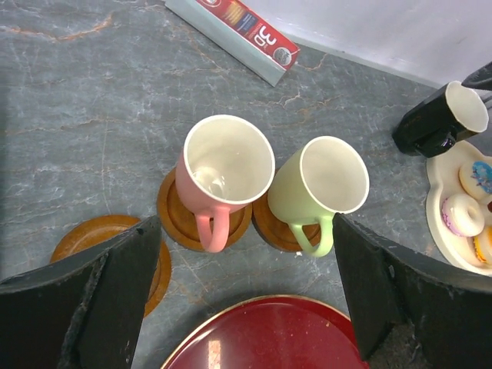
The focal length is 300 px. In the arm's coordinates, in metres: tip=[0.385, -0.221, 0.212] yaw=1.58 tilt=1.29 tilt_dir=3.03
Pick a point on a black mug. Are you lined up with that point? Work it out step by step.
Black mug: pixel (451, 115)
Spot straight below the gripper: (179, 271)
Error right in the picture ≈ 0.331 m
Error up in the picture ≈ 0.206 m
Picture right, in the arm's axes = (cos(yaw), sin(yaw)) = (cos(1.58), sin(1.58)) = (-0.009, 1.000)
Picture up, in the arm's axes = (-sin(yaw), cos(yaw)) = (-1.000, -0.009)
Move = error right × picture right + error up × picture up = 0.331 × (-0.009, 1.000) + 0.206 × (-1.000, -0.009) = (-0.209, 0.329) m
Goal = tip + move = (0.385, -0.221) + (-0.209, 0.329) = (0.176, 0.108) m
Length of the move = √((-0.209)² + 0.329²) = 0.390 m
Lined up (within 0.02 m)? 0.390 ≥ 0.02, so no
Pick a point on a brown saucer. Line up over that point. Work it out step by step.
Brown saucer: pixel (94, 231)
Spot straight below the gripper: (179, 271)
Error right in the picture ≈ -0.087 m
Error up in the picture ≈ 0.034 m
Picture right, in the arm's axes = (cos(yaw), sin(yaw)) = (cos(1.58), sin(1.58)) = (-0.009, 1.000)
Picture up, in the arm's axes = (-sin(yaw), cos(yaw)) = (-1.000, -0.009)
Move = error right × picture right + error up × picture up = -0.087 × (-0.009, 1.000) + 0.034 × (-1.000, -0.009) = (-0.033, -0.087) m
Goal = tip + move = (0.385, -0.221) + (-0.033, -0.087) = (0.352, -0.308) m
Length of the move = √((-0.033)² + (-0.087)²) = 0.093 m
Already lined up (within 0.02 m)? 0.093 ≥ 0.02, so no
